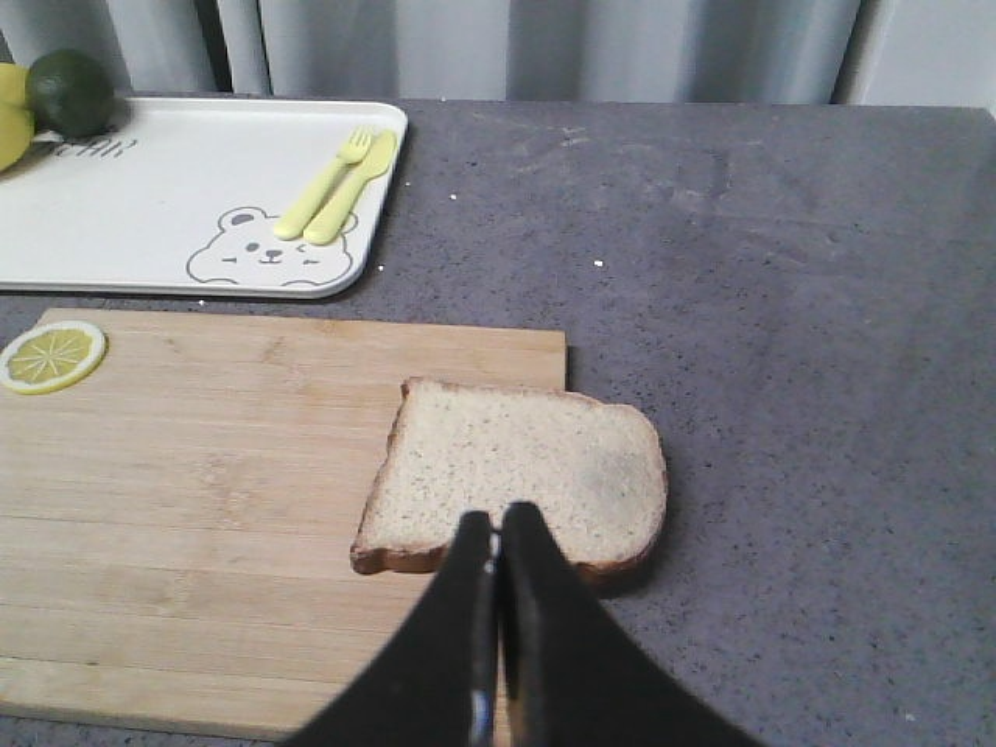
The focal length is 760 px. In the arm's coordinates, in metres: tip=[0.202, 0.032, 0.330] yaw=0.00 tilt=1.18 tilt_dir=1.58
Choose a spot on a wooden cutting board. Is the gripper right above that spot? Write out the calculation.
Wooden cutting board: pixel (184, 489)
Spot straight below the gripper: below the picture
Error right in the picture ≈ -0.166 m
Error up in the picture ≈ 0.170 m
Picture right, in the arm's axes = (cos(yaw), sin(yaw)) = (cos(0.00), sin(0.00)) = (1.000, 0.000)
Picture up, in the arm's axes = (-sin(yaw), cos(yaw)) = (0.000, 1.000)
Move = error right × picture right + error up × picture up = -0.166 × (1.000, 0.000) + 0.170 × (0.000, 1.000) = (-0.166, 0.170) m
New position = tip + move = (0.202, 0.032) + (-0.166, 0.170) = (0.036, 0.202) m
Length of the move = √((-0.166)² + 0.170²) = 0.238 m
Lined up (within 0.02 m)? 0.238 ≥ 0.02, so no
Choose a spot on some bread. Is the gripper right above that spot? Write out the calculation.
Bread: pixel (469, 447)
Spot straight below the gripper: below the picture
Error right in the picture ≈ -0.025 m
Error up in the picture ≈ 0.180 m
Picture right, in the arm's axes = (cos(yaw), sin(yaw)) = (cos(0.00), sin(0.00)) = (1.000, 0.000)
Picture up, in the arm's axes = (-sin(yaw), cos(yaw)) = (0.000, 1.000)
Move = error right × picture right + error up × picture up = -0.025 × (1.000, 0.000) + 0.180 × (0.000, 1.000) = (-0.025, 0.180) m
New position = tip + move = (0.202, 0.032) + (-0.025, 0.180) = (0.177, 0.212) m
Length of the move = √((-0.025)² + 0.180²) = 0.182 m
Lined up (within 0.02 m)? 0.182 ≥ 0.02, so no
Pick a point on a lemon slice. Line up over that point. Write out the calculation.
Lemon slice: pixel (56, 354)
Spot straight below the gripper: below the picture
Error right in the picture ≈ -0.264 m
Error up in the picture ≈ 0.263 m
Picture right, in the arm's axes = (cos(yaw), sin(yaw)) = (cos(0.00), sin(0.00)) = (1.000, 0.000)
Picture up, in the arm's axes = (-sin(yaw), cos(yaw)) = (0.000, 1.000)
Move = error right × picture right + error up × picture up = -0.264 × (1.000, 0.000) + 0.263 × (0.000, 1.000) = (-0.264, 0.263) m
New position = tip + move = (0.202, 0.032) + (-0.264, 0.263) = (-0.062, 0.295) m
Length of the move = √((-0.264)² + 0.263²) = 0.373 m
Lined up already (within 0.02 m)? 0.373 ≥ 0.02, so no
